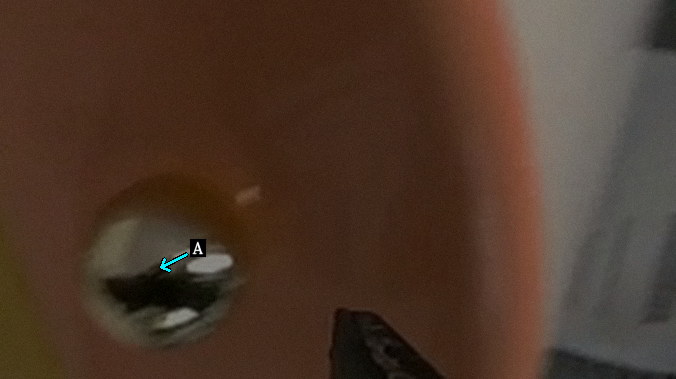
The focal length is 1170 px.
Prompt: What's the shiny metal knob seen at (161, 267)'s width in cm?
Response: 2.0 cm.

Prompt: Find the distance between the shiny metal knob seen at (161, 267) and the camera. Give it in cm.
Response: 15.3 cm.

